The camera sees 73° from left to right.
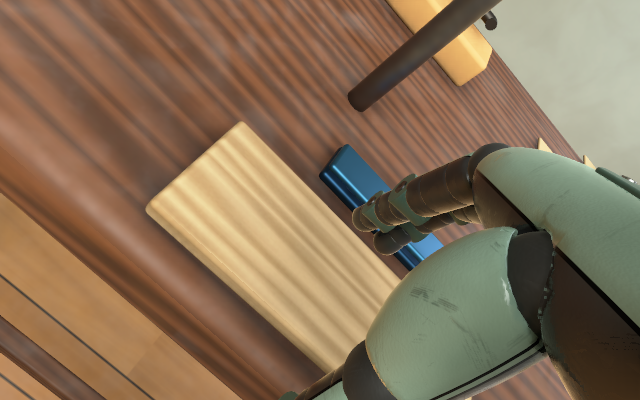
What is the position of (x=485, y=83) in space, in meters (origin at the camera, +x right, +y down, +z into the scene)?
(0.209, -0.147, 0.552)

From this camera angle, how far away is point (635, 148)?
261.7 centimetres

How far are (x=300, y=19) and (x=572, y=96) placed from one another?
2742 millimetres

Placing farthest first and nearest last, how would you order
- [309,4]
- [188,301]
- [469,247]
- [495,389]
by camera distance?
[309,4]
[495,389]
[188,301]
[469,247]

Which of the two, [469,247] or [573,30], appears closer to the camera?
[469,247]

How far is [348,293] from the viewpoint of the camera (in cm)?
24.4

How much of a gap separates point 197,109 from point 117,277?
0.329 feet

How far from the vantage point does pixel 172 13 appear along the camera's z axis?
26.6cm

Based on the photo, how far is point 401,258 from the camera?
29.7cm

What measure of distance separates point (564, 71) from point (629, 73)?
317 millimetres

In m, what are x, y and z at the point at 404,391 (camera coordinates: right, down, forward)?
(0.016, 0.036, 0.082)

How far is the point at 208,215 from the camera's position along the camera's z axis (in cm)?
20.9

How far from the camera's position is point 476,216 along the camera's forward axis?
0.143 m

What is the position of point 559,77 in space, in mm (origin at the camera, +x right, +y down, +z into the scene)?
(1402, -717, 2557)

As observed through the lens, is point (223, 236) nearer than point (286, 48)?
Yes

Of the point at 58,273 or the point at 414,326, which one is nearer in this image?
the point at 414,326

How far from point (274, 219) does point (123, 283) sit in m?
0.079

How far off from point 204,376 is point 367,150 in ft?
2.743

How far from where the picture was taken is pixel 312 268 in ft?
0.771

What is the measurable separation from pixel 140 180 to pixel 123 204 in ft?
0.051

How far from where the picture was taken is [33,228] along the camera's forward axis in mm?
894

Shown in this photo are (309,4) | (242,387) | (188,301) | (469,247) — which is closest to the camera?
(469,247)

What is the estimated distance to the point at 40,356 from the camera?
633mm
